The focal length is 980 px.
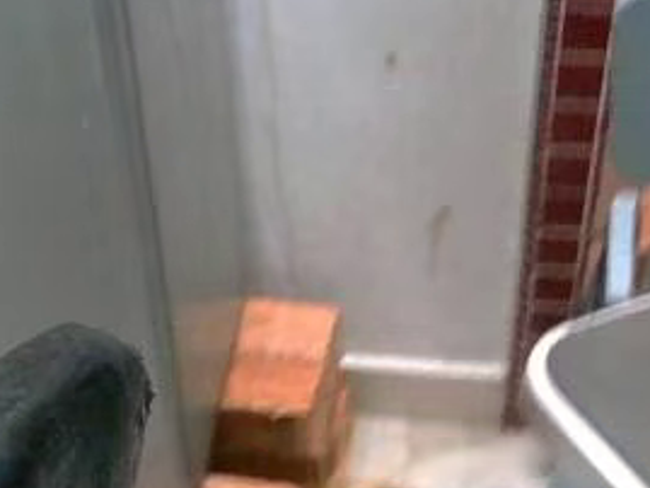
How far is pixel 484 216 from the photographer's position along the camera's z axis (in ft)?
3.571

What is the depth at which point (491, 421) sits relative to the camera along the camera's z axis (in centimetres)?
121.7

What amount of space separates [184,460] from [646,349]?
14.83 inches

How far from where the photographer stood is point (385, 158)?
3.518ft

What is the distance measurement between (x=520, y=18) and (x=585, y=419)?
0.456 meters

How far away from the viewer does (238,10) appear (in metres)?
1.012

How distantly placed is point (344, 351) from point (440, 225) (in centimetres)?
21.0

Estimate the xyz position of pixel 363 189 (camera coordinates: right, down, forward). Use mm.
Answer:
(44, -59, 1095)

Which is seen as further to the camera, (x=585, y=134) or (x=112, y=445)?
(x=585, y=134)

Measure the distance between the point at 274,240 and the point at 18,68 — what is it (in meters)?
0.555

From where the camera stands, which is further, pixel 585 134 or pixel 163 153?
pixel 585 134

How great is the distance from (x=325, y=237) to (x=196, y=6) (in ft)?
1.204

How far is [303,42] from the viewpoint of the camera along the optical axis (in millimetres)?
1024

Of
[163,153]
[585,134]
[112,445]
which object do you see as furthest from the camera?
[585,134]

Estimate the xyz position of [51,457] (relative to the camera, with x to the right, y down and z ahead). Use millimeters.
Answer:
(-21, 17, 77)

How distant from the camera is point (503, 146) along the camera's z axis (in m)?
1.047

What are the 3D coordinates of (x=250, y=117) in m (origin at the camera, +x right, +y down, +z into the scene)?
(-0.079, -0.134, 1.067)

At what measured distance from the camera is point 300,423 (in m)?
0.989

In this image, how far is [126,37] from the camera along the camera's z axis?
23.61 inches

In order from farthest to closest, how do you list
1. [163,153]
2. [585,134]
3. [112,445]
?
[585,134] > [163,153] > [112,445]

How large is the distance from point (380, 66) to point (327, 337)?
0.304 meters

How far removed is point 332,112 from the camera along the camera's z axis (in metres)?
1.056
